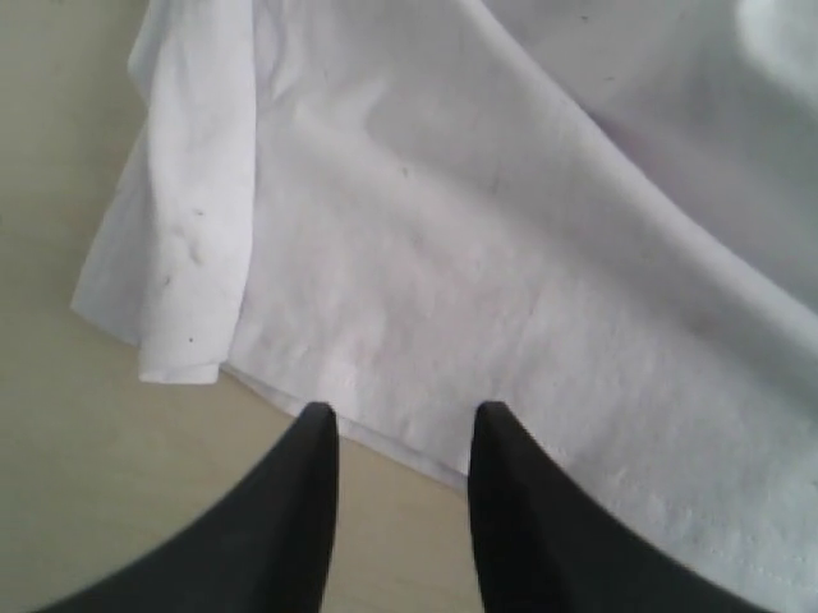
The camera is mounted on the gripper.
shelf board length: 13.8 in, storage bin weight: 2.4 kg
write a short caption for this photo a black two-fingered gripper hovers over a rumpled white cloth on a pale tan surface.
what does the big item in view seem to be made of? soft woven or knit fabric
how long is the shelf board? the shelf board is 13.8 in long.
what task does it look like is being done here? probably handling or folding laundry
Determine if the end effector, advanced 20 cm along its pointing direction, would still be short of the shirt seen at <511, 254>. No
